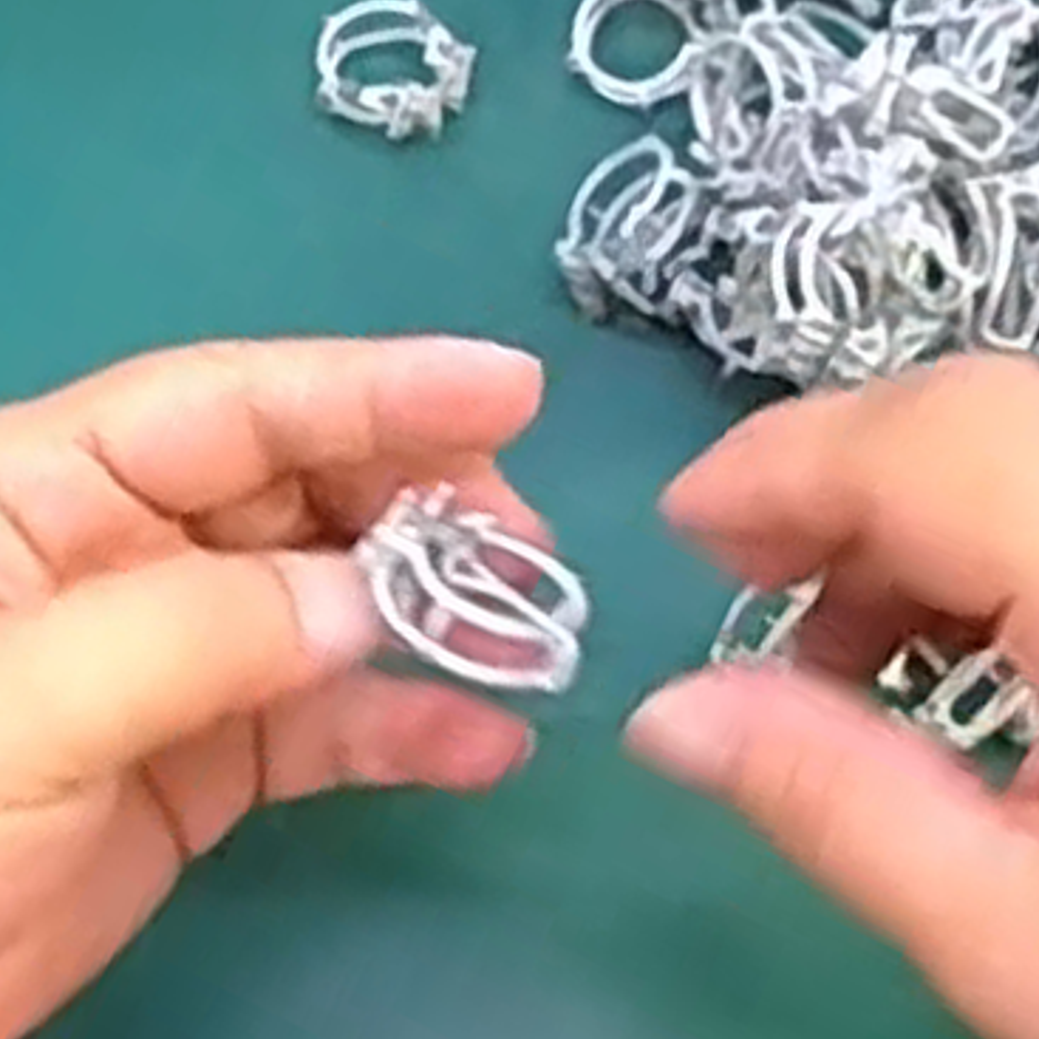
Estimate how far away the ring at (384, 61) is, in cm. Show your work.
Edge pixels: (312, 67), (476, 67)
True size ≈ 3.2 cm
Apparent size = 476 − 312 = 164 px
Focal length ≈ 2030 px
Depth = focal length × true size ÷ apparent size = 2030 × 3.2 ÷ 164 = 39.6 cm
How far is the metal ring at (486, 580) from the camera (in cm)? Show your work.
Edge pixels: (364, 533), (577, 675)
True size ≈ 3.3 cm
Apparent size = √((577 − 364)² + (675 − 533)²) = 256 px
Depth = focal length × true size ÷ apparent size = 2030 × 3.3 ÷ 256 = 26.2 cm
